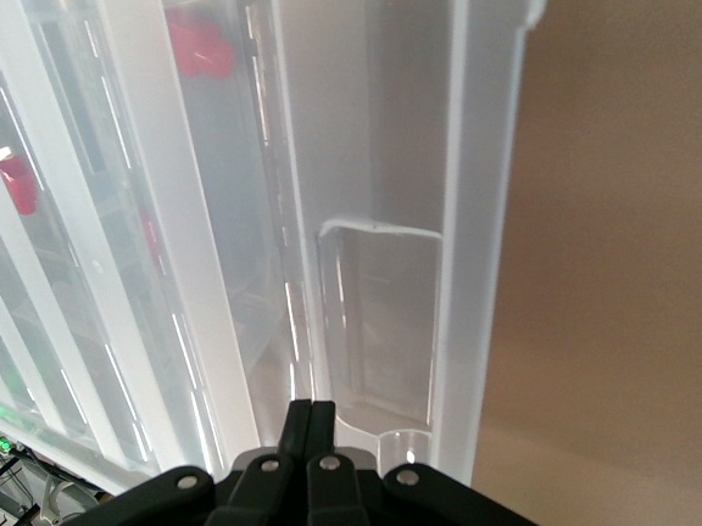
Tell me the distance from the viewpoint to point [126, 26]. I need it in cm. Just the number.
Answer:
17.0
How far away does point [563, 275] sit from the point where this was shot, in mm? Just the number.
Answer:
305
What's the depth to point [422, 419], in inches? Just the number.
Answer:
16.9
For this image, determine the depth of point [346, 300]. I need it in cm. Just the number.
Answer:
39.3
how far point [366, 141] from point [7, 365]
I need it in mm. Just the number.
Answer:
291
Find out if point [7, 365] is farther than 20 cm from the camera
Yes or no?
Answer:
yes
